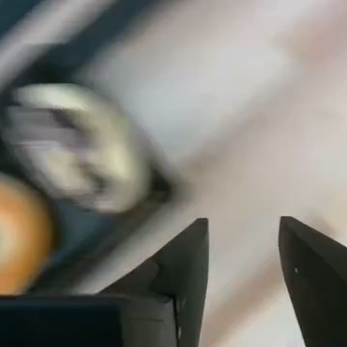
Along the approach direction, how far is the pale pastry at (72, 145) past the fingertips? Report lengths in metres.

0.063 metres

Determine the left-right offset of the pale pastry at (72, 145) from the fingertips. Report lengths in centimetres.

8.7 centimetres left

